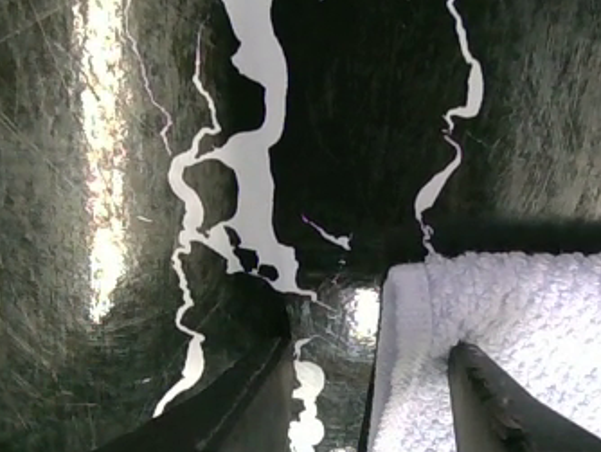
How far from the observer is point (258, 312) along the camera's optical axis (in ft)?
0.483

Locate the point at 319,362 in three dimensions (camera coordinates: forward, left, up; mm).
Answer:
(153, -4, -30)

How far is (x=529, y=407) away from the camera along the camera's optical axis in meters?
0.099

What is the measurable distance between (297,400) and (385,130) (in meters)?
0.065

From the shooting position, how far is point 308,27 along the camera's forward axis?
0.401ft

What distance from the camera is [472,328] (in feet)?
0.467

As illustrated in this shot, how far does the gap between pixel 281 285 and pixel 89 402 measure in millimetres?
52

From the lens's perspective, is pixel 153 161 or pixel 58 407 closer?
pixel 153 161

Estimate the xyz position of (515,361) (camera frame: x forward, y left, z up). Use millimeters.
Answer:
(145, -46, -29)

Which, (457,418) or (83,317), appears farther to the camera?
(83,317)

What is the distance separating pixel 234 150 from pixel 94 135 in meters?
0.025

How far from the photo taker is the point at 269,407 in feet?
0.376

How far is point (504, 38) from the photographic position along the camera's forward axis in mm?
122

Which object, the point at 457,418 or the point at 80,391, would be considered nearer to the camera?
the point at 457,418

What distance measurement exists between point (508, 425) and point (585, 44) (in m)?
0.071

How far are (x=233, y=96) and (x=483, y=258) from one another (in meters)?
0.059

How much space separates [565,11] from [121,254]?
0.094 metres

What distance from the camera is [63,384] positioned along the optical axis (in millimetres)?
156

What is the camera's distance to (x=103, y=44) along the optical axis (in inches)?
4.89

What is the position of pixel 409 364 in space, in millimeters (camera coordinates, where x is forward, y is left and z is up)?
(147, -23, -30)

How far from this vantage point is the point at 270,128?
130 millimetres
